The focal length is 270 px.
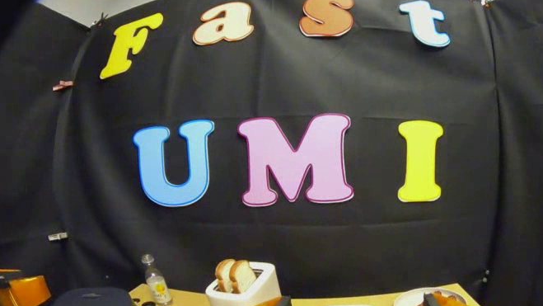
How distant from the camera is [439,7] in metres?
0.90

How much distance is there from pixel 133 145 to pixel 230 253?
0.57 meters

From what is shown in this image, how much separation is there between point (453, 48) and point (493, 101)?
12.79 inches

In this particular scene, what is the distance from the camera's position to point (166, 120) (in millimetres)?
900

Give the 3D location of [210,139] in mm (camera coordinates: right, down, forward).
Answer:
(-209, -53, 878)

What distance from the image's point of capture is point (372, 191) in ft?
2.66

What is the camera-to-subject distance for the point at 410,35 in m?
0.88

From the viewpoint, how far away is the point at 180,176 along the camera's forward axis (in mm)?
878

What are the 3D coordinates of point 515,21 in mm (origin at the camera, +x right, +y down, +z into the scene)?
(1018, -784, 678)

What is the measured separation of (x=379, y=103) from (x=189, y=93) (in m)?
0.67

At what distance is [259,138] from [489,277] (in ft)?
3.77

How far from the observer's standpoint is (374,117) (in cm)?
83.8

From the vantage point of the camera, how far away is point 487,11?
0.88 metres

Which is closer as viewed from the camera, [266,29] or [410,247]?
[410,247]

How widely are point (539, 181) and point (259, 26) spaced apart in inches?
49.12

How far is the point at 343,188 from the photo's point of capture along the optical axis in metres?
0.82

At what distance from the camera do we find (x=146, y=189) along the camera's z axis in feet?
2.91

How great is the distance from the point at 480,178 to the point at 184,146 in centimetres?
111.3

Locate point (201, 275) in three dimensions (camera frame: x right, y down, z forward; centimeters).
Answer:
(-28.3, 46.7, 83.3)

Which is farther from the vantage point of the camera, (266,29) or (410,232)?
(266,29)
